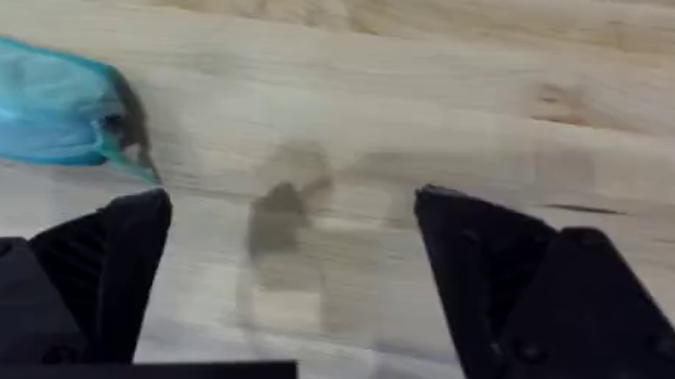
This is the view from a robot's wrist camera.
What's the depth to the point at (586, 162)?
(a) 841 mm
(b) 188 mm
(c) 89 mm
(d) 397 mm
d

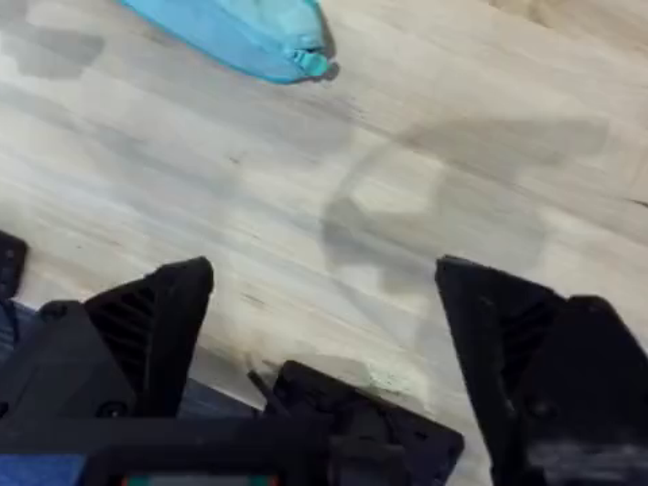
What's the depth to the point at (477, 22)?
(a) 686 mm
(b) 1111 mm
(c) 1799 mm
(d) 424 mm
d

